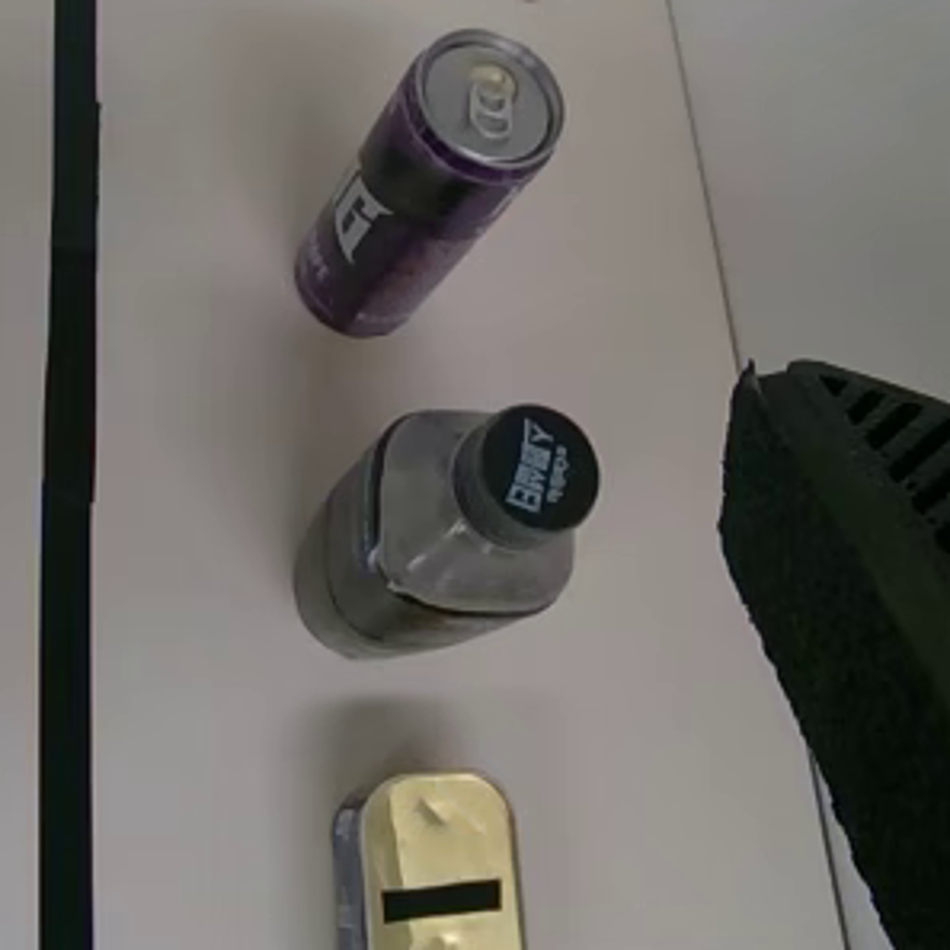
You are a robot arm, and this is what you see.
how far away is the bottle @ (430, 545) from the can @ (423, 187)
I need it in cm. Roughly is fine. 12 centimeters.
gripper aperture needed for the can, in cm? Roughly is fine. 5 centimeters.
Can you tell how far the can is from the camera, in cm? Roughly is fine. 43 centimeters.
Depth to the bottle, please. I need it in cm. Roughly is fine. 38 centimeters.
